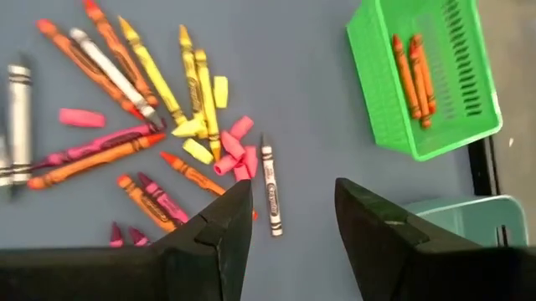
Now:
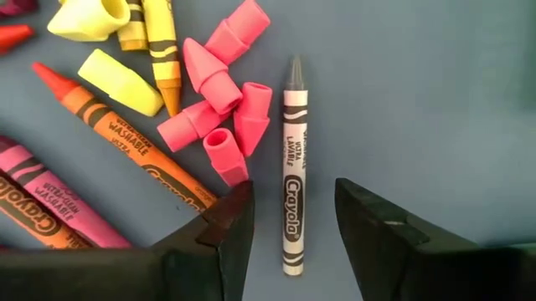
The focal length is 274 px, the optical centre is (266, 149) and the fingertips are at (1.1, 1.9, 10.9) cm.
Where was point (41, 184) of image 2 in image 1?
[163, 199]
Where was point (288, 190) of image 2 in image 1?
[269, 190]
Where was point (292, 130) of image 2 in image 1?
[267, 163]
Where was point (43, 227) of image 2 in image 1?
[164, 218]
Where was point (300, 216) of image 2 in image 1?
[276, 202]
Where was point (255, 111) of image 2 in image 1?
[251, 156]
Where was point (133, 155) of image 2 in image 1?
[201, 185]
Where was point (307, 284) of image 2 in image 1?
[286, 241]
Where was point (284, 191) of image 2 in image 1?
[267, 191]
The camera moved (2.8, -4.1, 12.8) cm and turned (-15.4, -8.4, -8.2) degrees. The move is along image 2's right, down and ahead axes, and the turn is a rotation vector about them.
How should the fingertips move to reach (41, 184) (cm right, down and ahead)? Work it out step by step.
Same point in image 1: (163, 199)
Lens distortion: small
Without the rotation = (163, 199) rotated by (15.4, 8.4, 8.2) degrees = (207, 113)
Parallax in x = 207 - 41 = 166 px
Pixels from centre = 207 - 266 = -59 px
Depth = (focal length * move right - pixels from centre * move ahead) / parallax = (274 * 2.8 - (-59) * 12.8) / 166 = (767.2 - (-755.2)) / 166 = 1522.4 / 166 = 9.2 cm
Right of the camera = (x - centre x) * depth / focal length = (41 - 266) * 9.2 / 274 = -7.6 cm
Down from the camera = (y - centre y) * depth / focal length = (184 - 149) * 9.2 / 274 = 1.2 cm
Offset = (right, down, depth) - fingertips = (-7.6, 1.2, 9.2) - (1.1, 1.9, 10.9) = (-8.7, -0.7, -1.7) cm
Is that point where the fingertips would close? no
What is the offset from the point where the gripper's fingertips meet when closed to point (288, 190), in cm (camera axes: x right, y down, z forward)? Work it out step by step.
Same point in image 1: (269, 190)
Lens distortion: small
Without the rotation = (269, 190) rotated by (15.4, 8.4, 8.2) degrees = (309, 119)
Parallax in y = 119 - 190 = -71 px
Pixels from centre = 119 - 149 = -30 px
Depth = (focal length * move down - pixels from centre * move ahead) / parallax = (274 * (-4.1) - (-30) * 12.8) / (-71) = (-1123.4 - (-384)) / (-71) = -739.4 / (-71) = 10.4 cm
Right of the camera = (x - centre x) * depth / focal length = (288 - 266) * 10.4 / 274 = 0.8 cm
Down from the camera = (y - centre y) * depth / focal length = (190 - 149) * 10.4 / 274 = 1.6 cm
Offset = (right, down, depth) - fingertips = (0.8, 1.6, 10.4) - (1.1, 1.9, 10.9) = (-0.3, -0.3, -0.5) cm
Is that point where the fingertips would close? yes
